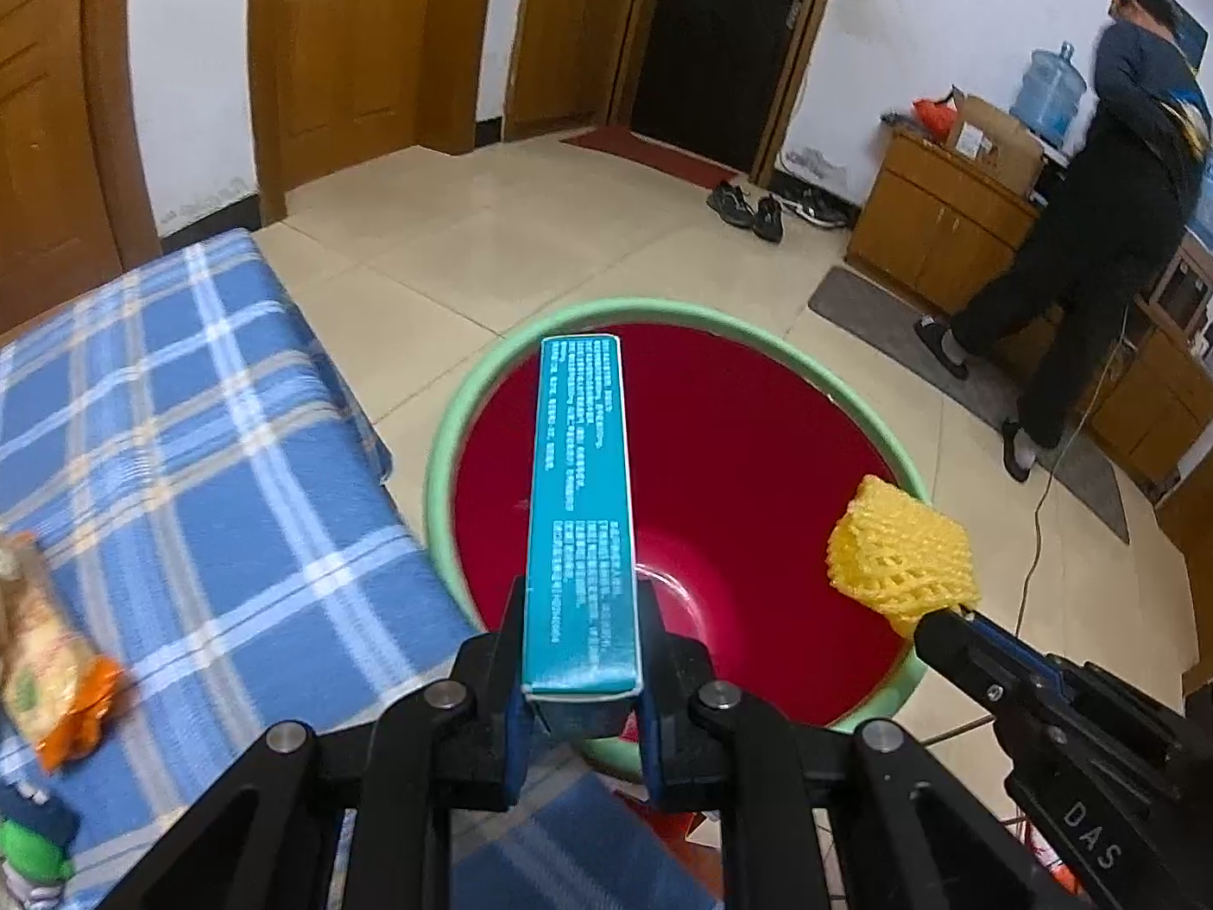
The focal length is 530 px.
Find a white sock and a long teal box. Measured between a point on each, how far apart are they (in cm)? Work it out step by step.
White sock: at (1026, 450), depth ≈ 109.8 cm
Long teal box: at (579, 679), depth ≈ 8.0 cm
Difference across the image ≈ 120.4 cm
Depth difference = 109.8 − 8.0 = 101.8 cm
Distance = √(difference across the image² + depth difference²) = √(120.4² + 101.8²) = 157.7 cm
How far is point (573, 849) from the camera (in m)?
0.109
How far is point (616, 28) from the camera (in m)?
1.993
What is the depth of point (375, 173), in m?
1.652
